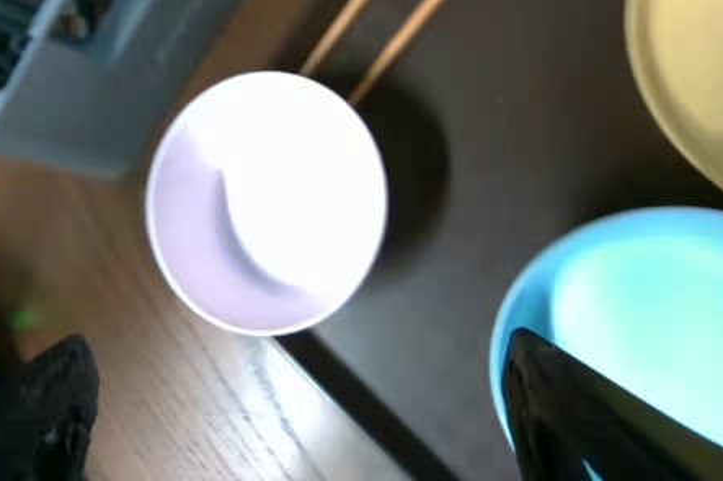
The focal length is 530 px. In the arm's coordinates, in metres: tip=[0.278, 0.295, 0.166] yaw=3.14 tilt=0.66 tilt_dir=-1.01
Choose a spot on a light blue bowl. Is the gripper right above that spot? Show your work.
Light blue bowl: pixel (669, 292)
Spot straight below the gripper: (430, 297)
Offset right in the picture ~ 0.097 m
Offset up in the picture ~ 0.006 m
Picture right, in the arm's axes = (cos(yaw), sin(yaw)) = (cos(3.14), sin(3.14)) = (-1.000, 0.002)
Picture up, in the arm's axes = (-sin(yaw), cos(yaw)) = (-0.002, -1.000)
Move = offset right * picture right + offset up * picture up = 0.097 * (-1.000, 0.002) + 0.006 * (-0.002, -1.000) = (-0.097, -0.006) m
New position = tip + move = (0.278, 0.295) + (-0.097, -0.006) = (0.181, 0.289) m
Distance to move = sqrt((-0.097)**2 + (-0.006)**2) = 0.097 m
Lined up (within 0.02 m)? 0.097 >= 0.02, so no
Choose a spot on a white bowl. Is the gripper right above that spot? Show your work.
White bowl: pixel (266, 194)
Spot straight below the gripper: (430, 297)
Offset right in the picture ~ -0.085 m
Offset up in the picture ~ 0.052 m
Picture right, in the arm's axes = (cos(yaw), sin(yaw)) = (cos(3.14), sin(3.14)) = (-1.000, 0.002)
Picture up, in the arm's axes = (-sin(yaw), cos(yaw)) = (-0.002, -1.000)
Move = offset right * picture right + offset up * picture up = -0.085 * (-1.000, 0.002) + 0.052 * (-0.002, -1.000) = (0.085, -0.052) m
New position = tip + move = (0.278, 0.295) + (0.085, -0.052) = (0.363, 0.243) m
Distance to move = sqrt(0.085**2 + (-0.052)**2) = 0.100 m
Lined up (within 0.02 m)? 0.100 >= 0.02, so no
